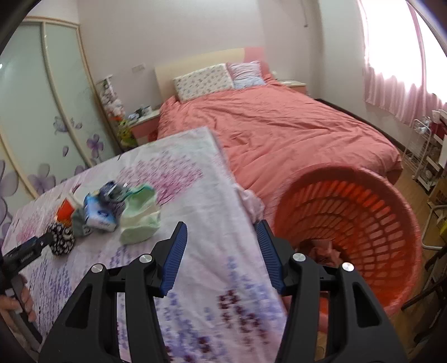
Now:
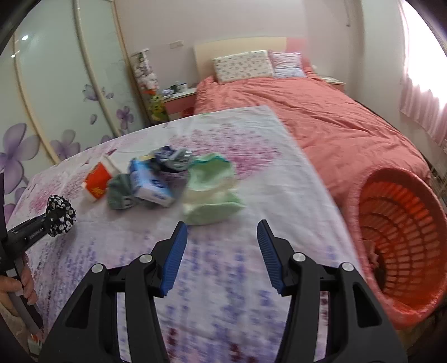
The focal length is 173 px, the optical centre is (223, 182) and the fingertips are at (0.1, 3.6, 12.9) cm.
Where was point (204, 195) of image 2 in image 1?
[133, 220]
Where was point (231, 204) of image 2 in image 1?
[149, 226]
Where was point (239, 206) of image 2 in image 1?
[155, 227]
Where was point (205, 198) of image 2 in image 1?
[134, 222]
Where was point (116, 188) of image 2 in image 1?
[77, 220]
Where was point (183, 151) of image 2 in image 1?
[119, 185]
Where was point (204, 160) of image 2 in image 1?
[136, 191]
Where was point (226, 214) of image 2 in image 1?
[149, 234]
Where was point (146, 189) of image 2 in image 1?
[93, 219]
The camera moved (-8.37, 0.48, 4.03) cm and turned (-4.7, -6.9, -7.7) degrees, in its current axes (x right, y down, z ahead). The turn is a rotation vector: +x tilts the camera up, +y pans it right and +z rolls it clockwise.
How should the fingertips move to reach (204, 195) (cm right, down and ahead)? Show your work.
Match in image 1: (133, 220)
Lens distortion: too large to triangulate
Depth ≈ 19.6 cm
Right of the camera = (x - centre x) × depth / focal length = (204 - 223) × 19.6 / 173 = -2.2 cm
Down from the camera = (y - centre y) × depth / focal length = (195 - 182) × 19.6 / 173 = 1.5 cm
From the fingertips = (right, down, depth) - fingertips = (-2.2, 1.5, 19.6) - (0.1, 3.6, 12.9) = (-2.3, -2.1, 6.7) cm
Would closing now pinch that exact spot? no
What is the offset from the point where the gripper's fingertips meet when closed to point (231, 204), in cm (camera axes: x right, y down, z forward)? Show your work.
Match in image 1: (149, 226)
Lens distortion: too large to triangulate
Depth ≈ 17.2 cm
Right of the camera = (x - centre x) × depth / focal length = (231 - 223) × 17.2 / 173 = 0.8 cm
Down from the camera = (y - centre y) × depth / focal length = (204 - 182) × 17.2 / 173 = 2.2 cm
From the fingertips = (right, down, depth) - fingertips = (0.8, 2.2, 17.2) - (0.1, 3.6, 12.9) = (0.7, -1.4, 4.3) cm
Would closing now pinch that exact spot? no
